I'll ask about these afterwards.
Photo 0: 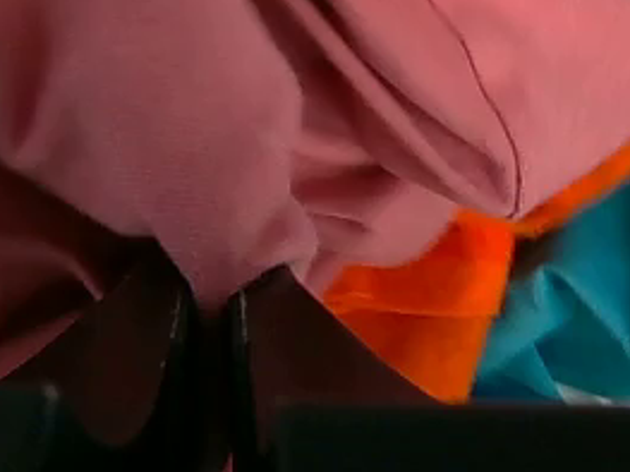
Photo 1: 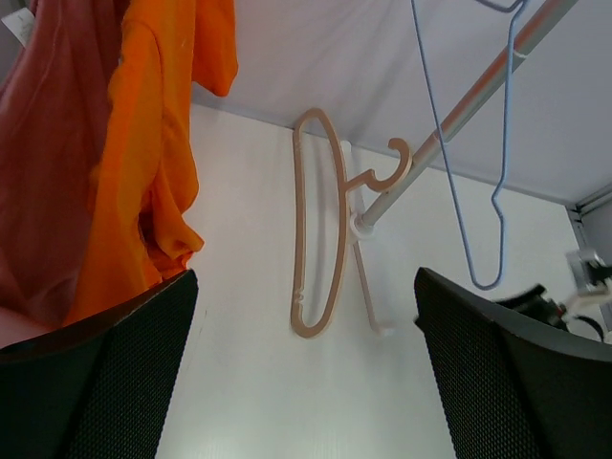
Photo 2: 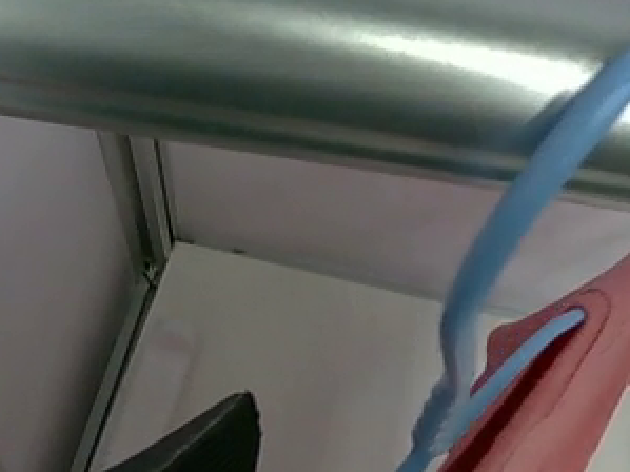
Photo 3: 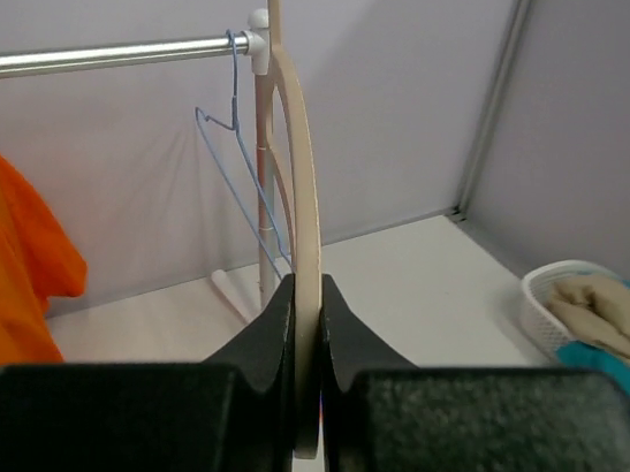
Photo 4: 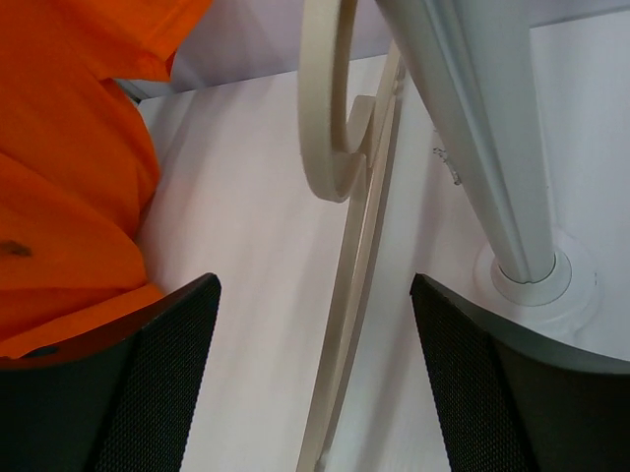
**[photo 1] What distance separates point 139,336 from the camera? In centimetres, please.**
Somewhere near 9.9cm.

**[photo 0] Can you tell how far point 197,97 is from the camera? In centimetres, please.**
The camera is 11.9cm from point 197,97.

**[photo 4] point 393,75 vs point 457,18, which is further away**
Point 393,75, by depth.

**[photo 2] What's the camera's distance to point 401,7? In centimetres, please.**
Close to 6.7cm.

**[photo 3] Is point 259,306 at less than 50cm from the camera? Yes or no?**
no

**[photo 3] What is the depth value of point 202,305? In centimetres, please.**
Maybe 84.3cm.

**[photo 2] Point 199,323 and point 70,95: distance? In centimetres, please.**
Best guess: 55.5cm.

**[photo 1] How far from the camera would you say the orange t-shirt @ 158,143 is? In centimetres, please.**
Estimated at 22.3cm.

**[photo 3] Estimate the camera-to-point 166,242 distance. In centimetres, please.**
I'd say 82.9cm.

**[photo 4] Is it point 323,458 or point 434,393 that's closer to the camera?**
The nearer one is point 434,393.

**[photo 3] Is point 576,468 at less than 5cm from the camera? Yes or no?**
yes

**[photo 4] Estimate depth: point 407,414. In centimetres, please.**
The depth is 22.6cm.

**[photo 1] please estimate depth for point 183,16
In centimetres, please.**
Depth: 24.6cm.

